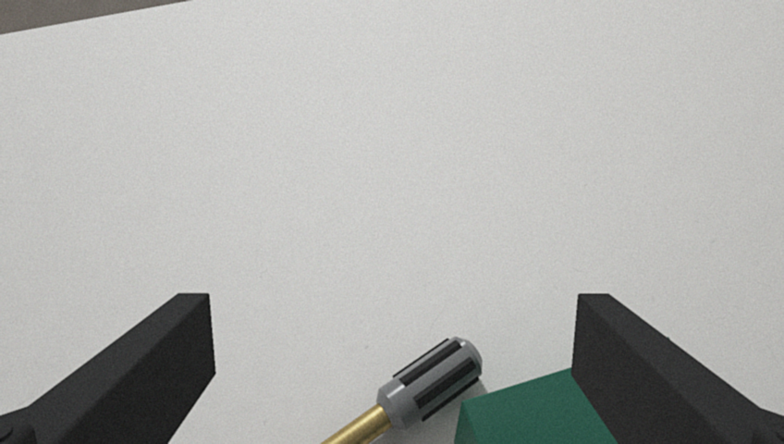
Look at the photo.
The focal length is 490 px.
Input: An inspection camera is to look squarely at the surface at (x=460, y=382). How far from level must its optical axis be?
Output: 22°
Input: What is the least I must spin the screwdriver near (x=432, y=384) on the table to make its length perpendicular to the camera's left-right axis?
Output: 58°
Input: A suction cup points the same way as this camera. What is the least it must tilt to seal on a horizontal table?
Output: 39°
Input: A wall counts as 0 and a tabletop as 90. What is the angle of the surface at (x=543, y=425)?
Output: 90°
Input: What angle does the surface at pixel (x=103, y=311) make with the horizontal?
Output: 0°
